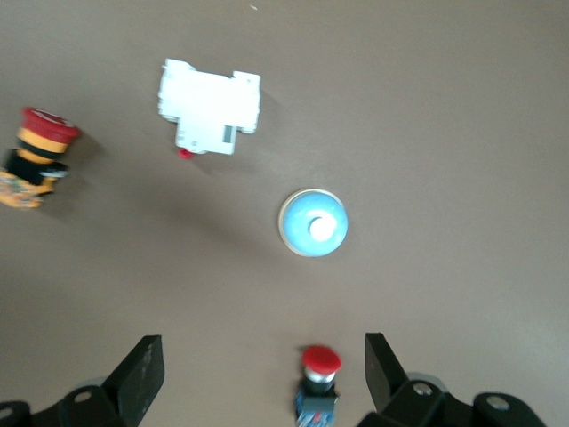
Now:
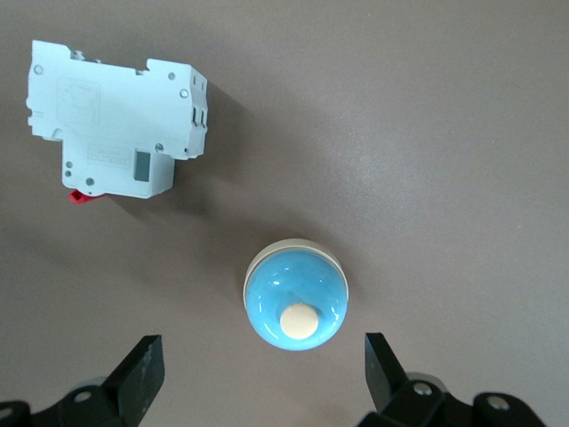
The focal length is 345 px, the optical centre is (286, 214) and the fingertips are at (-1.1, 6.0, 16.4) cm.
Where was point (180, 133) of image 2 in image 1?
[252, 114]
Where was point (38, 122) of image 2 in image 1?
[166, 106]
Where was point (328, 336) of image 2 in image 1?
[338, 244]
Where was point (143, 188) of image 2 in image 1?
[228, 147]
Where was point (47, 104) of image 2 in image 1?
[173, 96]
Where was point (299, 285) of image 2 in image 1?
[320, 210]
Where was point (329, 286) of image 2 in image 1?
[337, 213]
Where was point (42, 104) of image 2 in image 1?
[169, 96]
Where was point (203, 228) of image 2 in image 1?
[252, 181]
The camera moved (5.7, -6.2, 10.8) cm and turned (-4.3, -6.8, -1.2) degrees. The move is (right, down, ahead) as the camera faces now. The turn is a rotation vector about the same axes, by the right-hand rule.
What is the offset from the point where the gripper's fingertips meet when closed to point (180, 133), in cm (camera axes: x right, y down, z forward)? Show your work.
In image 1: (252, 114)
Lens distortion: small
Without the rotation = (252, 114) rotated by (4.3, 6.8, 1.2) degrees = (295, 85)
Parallax in x = 295 - 180 = 115 px
Pixels from centre = 295 - 286 = 9 px
Depth = (focal length * move right - pixels from centre * move ahead) / parallax = (345 * 5.7 - 9 * 10.8) / 115 = (1966.5 - 97.2) / 115 = 1869.3 / 115 = 16.3 cm
Right of the camera = (x - centre x) * depth / focal length = (180 - 286) * 16.3 / 345 = -5.0 cm
Down from the camera = (y - centre y) * depth / focal length = (133 - 214) * 16.3 / 345 = -3.8 cm
Offset = (right, down, depth) - fingertips = (-5.0, -3.8, 16.3) - (-1.1, 6.0, 16.4) = (-3.9, -9.8, -0.1) cm
Would the fingertips close on that exact spot? no
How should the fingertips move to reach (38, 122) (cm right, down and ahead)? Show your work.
In image 1: (166, 106)
Lens distortion: small
Without the rotation = (166, 106) rotated by (4.3, 6.8, 1.2) degrees = (210, 79)
Parallax in x = 210 - 38 = 172 px
Pixels from centre = 210 - 286 = -76 px
Depth = (focal length * move right - pixels from centre * move ahead) / parallax = (345 * 5.7 - (-76) * 10.8) / 172 = (1966.5 - (-820.8)) / 172 = 2787.3 / 172 = 16.2 cm
Right of the camera ~ -11.8 cm
Down from the camera ~ -4.4 cm
Offset = (right, down, depth) - fingertips = (-11.8, -4.4, 16.2) - (-1.1, 6.0, 16.4) = (-10.7, -10.4, -0.2) cm
Would the fingertips close on that exact spot? no
